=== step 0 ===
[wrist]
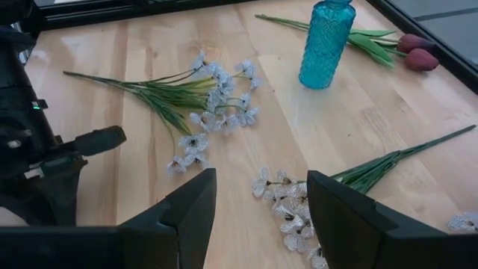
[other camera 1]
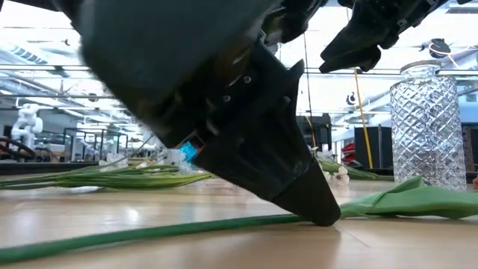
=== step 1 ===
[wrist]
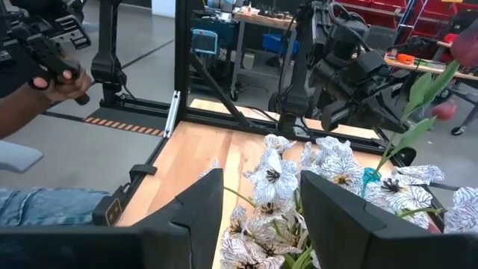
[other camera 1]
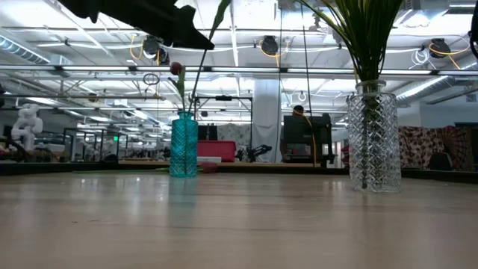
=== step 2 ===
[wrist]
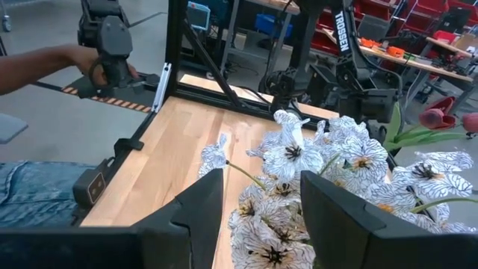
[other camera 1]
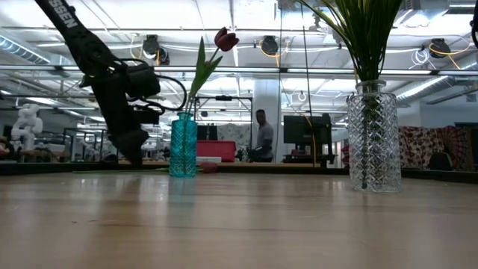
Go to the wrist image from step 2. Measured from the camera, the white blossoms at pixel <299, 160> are 14.4 centimeters away.
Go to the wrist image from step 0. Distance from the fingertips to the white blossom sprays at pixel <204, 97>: 27.1 centimeters.
